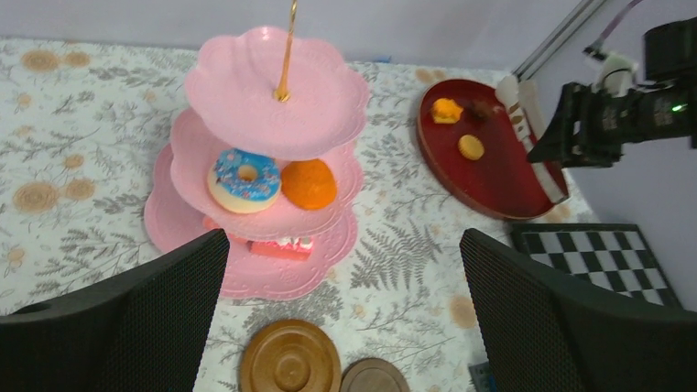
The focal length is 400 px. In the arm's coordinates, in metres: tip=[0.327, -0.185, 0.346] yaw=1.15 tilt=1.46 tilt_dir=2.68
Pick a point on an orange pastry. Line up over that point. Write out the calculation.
Orange pastry: pixel (308, 189)
Where the gripper would land: (239, 364)
Error right in the image ≈ 0.031 m
Error up in the image ≈ 0.151 m
Image right, in the arm's axes = (cos(yaw), sin(yaw)) = (cos(1.15), sin(1.15)) = (0.408, 0.913)
Image up, in the arm's axes = (-sin(yaw), cos(yaw)) = (-0.913, 0.408)
Move = error right × image right + error up × image up = 0.031 × (0.408, 0.913) + 0.151 × (-0.913, 0.408) = (-0.125, 0.090) m
New position = tip + move = (0.327, -0.185) + (-0.125, 0.090) = (0.202, -0.095) m
Distance to move = √((-0.125)² + 0.090²) = 0.154 m
Lined up already (within 0.02 m)? 0.154 ≥ 0.02, so no
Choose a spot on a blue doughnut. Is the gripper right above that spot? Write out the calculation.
Blue doughnut: pixel (259, 189)
Where the gripper would land: (239, 364)
Error right in the image ≈ -0.017 m, after correcting for the viewing angle (in raw pixels, the point is right of the landing spot)
Error up in the image ≈ 0.131 m
Image right, in the arm's axes = (cos(yaw), sin(yaw)) = (cos(1.15), sin(1.15)) = (0.408, 0.913)
Image up, in the arm's axes = (-sin(yaw), cos(yaw)) = (-0.913, 0.408)
Move = error right × image right + error up × image up = -0.017 × (0.408, 0.913) + 0.131 × (-0.913, 0.408) = (-0.127, 0.038) m
New position = tip + move = (0.327, -0.185) + (-0.127, 0.038) = (0.200, -0.147) m
Distance to move = √((-0.127)² + 0.038²) = 0.133 m
Lined up (within 0.02 m)? 0.133 ≥ 0.02, so no
